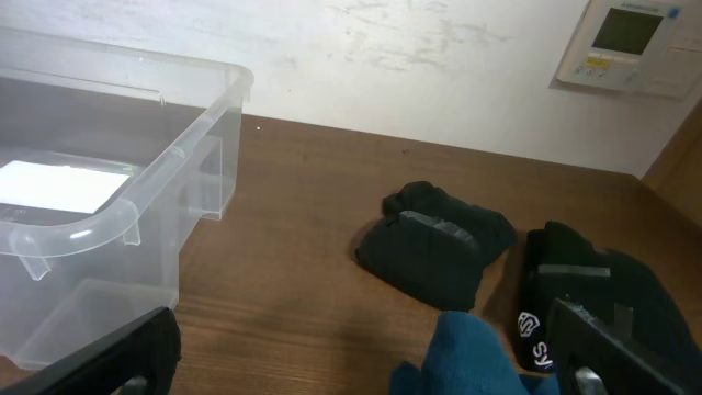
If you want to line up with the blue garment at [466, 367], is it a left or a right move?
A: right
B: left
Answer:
A
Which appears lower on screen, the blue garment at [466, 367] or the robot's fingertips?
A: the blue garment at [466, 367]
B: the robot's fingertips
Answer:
A
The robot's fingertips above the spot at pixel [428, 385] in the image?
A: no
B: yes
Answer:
B
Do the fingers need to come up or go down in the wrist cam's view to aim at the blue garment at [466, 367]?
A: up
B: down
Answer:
B
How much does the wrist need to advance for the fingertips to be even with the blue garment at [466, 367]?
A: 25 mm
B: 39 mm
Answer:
B
